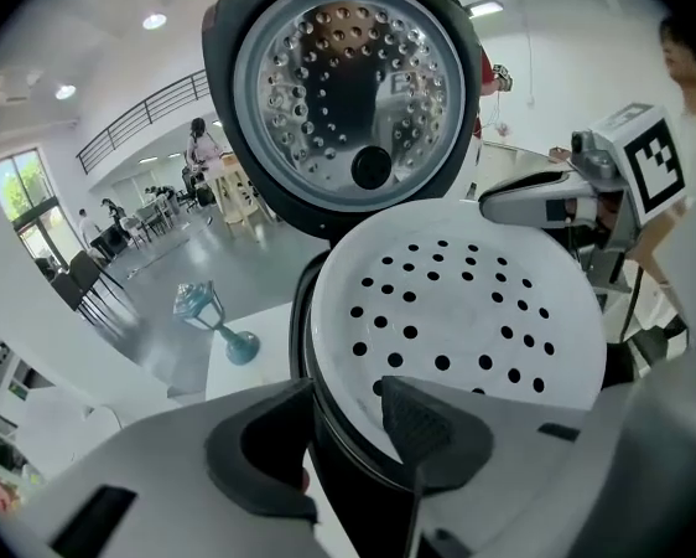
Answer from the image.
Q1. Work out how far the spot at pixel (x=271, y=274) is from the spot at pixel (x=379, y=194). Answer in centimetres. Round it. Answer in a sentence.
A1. The real-world distance between the spot at pixel (x=271, y=274) and the spot at pixel (x=379, y=194) is approximately 145 centimetres.

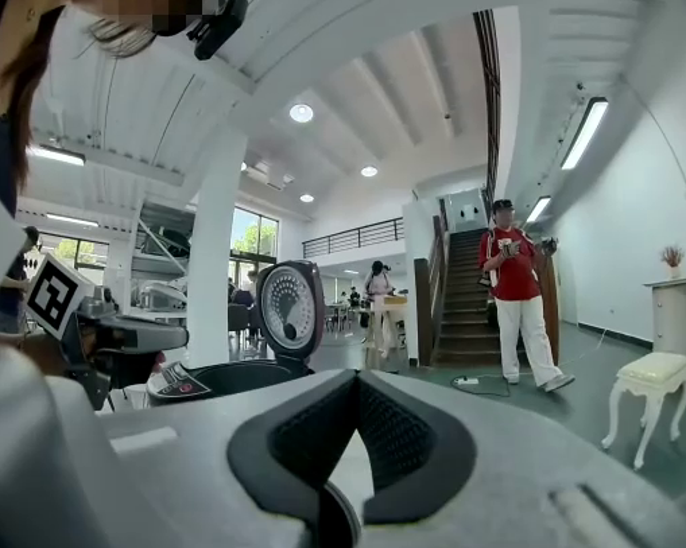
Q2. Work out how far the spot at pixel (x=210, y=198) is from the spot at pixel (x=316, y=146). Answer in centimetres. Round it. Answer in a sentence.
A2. The real-world distance between the spot at pixel (x=210, y=198) and the spot at pixel (x=316, y=146) is approximately 503 centimetres.

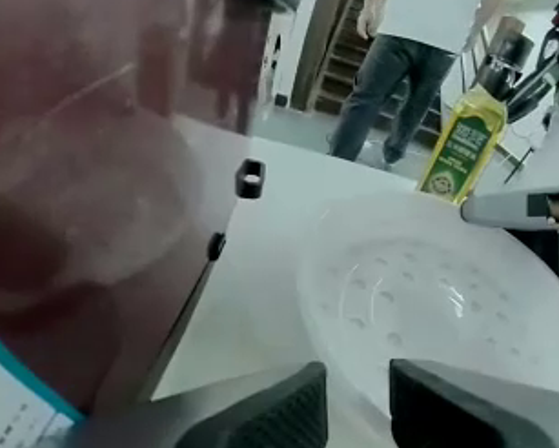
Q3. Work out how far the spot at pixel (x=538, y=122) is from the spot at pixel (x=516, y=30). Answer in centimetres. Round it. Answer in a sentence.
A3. The real-world distance between the spot at pixel (x=538, y=122) and the spot at pixel (x=516, y=30) is approximately 342 centimetres.

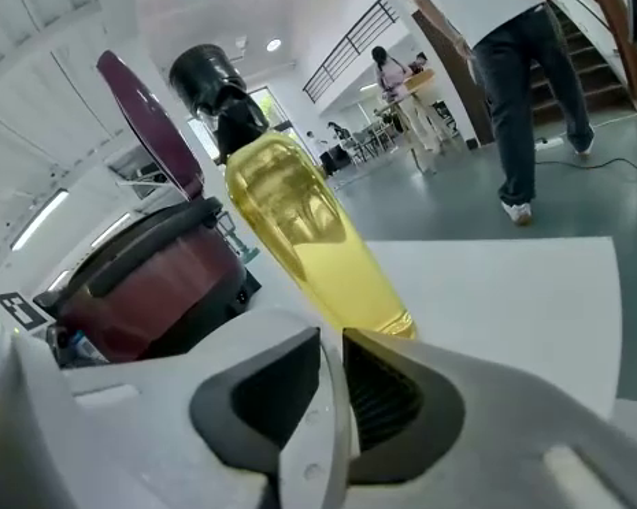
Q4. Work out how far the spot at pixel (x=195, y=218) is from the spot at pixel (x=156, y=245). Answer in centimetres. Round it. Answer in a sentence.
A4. The real-world distance between the spot at pixel (x=195, y=218) and the spot at pixel (x=156, y=245) is approximately 6 centimetres.

